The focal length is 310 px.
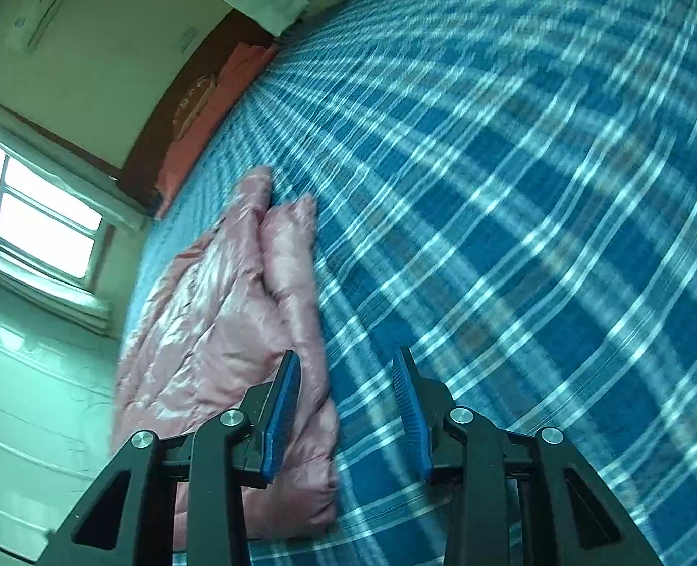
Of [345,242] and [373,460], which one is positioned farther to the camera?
[345,242]

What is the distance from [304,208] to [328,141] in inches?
3.19

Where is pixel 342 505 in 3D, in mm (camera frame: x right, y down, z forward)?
(-2, 98, 112)

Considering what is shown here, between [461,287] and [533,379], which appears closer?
[533,379]

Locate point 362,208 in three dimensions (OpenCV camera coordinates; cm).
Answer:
(0.8, -4.5, 18.3)

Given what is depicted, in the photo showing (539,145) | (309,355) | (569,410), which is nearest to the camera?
(569,410)

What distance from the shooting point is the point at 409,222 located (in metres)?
0.151

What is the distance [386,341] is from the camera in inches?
5.27

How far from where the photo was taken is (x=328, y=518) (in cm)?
10.9

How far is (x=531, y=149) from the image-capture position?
0.371 feet

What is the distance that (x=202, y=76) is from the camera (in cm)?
130.8

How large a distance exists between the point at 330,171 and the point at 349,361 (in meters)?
0.150

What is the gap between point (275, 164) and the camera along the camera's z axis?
0.335 metres

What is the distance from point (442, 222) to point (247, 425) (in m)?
0.115

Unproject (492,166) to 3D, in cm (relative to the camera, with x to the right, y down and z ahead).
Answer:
(6.7, -5.4, 12.6)

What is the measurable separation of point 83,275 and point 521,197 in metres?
2.819

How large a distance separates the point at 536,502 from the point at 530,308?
0.064 meters

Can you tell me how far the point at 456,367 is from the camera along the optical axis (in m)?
0.106

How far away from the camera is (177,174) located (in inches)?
49.46

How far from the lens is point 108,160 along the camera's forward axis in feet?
4.699

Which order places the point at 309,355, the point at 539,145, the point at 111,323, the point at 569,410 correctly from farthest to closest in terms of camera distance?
the point at 111,323 > the point at 309,355 > the point at 539,145 > the point at 569,410

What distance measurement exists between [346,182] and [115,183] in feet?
6.720

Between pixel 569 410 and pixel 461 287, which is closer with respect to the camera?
pixel 569 410
